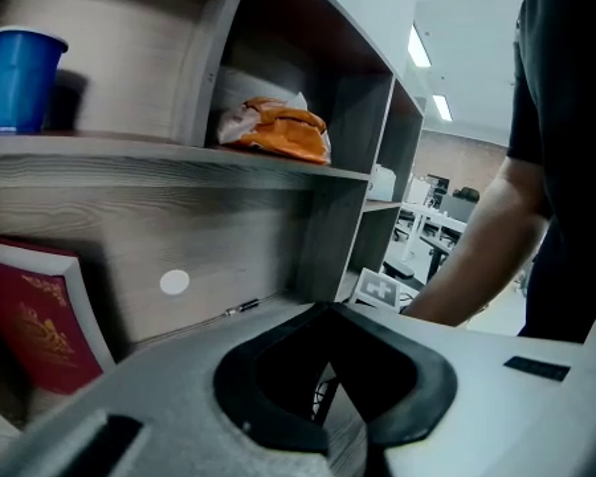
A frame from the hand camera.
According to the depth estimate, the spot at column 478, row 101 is 2138 mm from the camera.
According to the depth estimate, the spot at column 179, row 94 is 181 mm from the camera.
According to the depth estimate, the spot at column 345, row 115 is 365 mm from the camera.
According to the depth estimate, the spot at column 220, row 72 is 223 mm from the camera.
